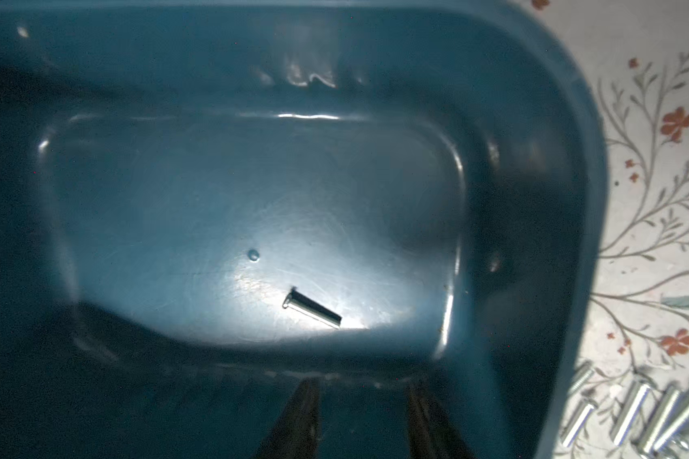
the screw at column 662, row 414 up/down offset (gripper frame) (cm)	6.4 down
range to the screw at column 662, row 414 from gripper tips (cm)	18.2
